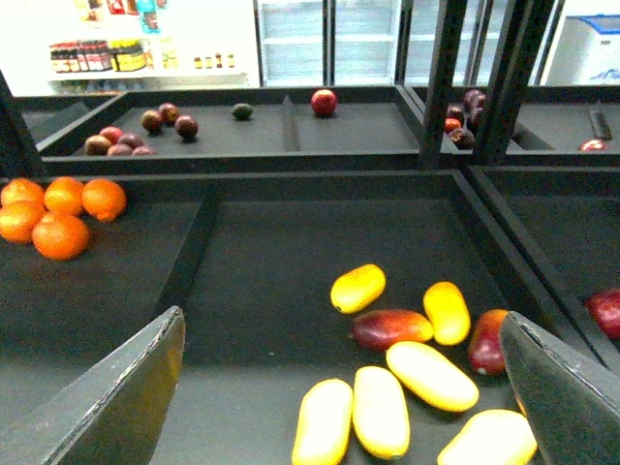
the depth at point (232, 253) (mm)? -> around 807 mm
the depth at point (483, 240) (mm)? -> around 757 mm
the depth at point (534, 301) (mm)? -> around 586 mm
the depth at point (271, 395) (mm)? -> around 525 mm
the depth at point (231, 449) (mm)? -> around 464 mm
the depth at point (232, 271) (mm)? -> around 759 mm
